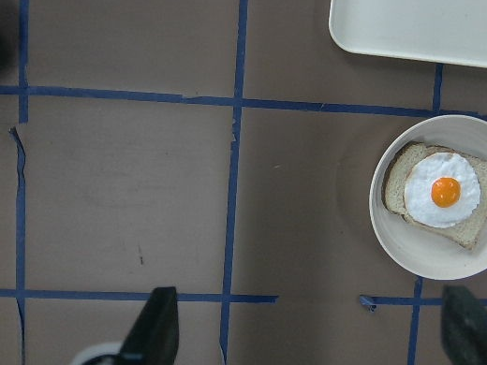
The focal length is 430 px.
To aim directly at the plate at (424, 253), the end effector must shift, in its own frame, down.
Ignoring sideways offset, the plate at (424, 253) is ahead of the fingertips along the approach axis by 37 centimeters.
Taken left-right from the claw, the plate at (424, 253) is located 18 centimeters right.
